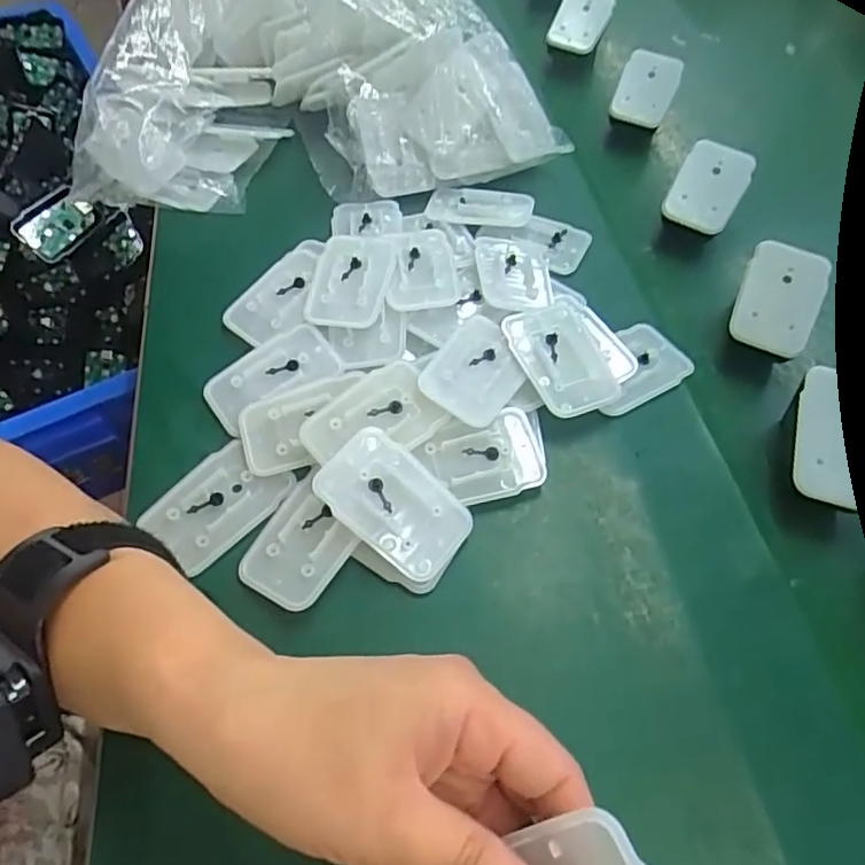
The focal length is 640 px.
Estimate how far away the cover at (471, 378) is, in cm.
32.9
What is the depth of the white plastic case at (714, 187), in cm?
41.0
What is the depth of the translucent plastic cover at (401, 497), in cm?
29.3
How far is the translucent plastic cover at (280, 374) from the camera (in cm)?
33.7
